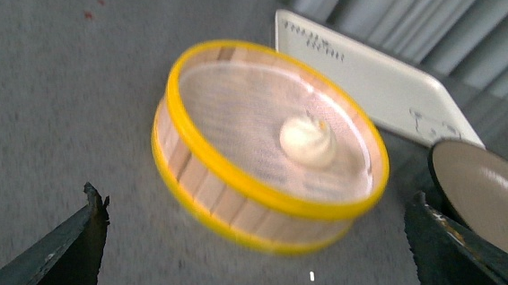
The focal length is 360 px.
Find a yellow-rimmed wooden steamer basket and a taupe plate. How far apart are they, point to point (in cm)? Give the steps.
Yellow-rimmed wooden steamer basket: pixel (233, 92), depth ≈ 37.6 cm
Taupe plate: pixel (468, 173), depth ≈ 45.4 cm
Offset across the image ≈ 31.8 cm
Depth offset = 45.4 − 37.6 = 7.8 cm
Total distance = √(offset across the image² + depth offset²) = √(31.8² + 7.8²) = 32.7 cm
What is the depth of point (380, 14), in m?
0.723
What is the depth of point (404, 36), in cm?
76.4
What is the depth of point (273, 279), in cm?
27.0
